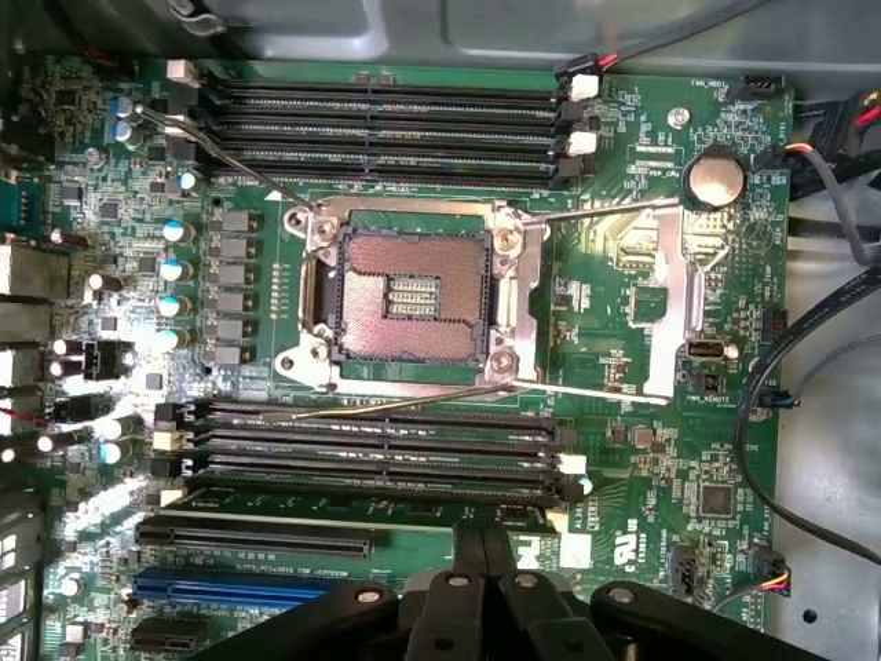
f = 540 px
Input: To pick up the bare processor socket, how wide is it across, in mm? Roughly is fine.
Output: Somewhere near 58 millimetres.
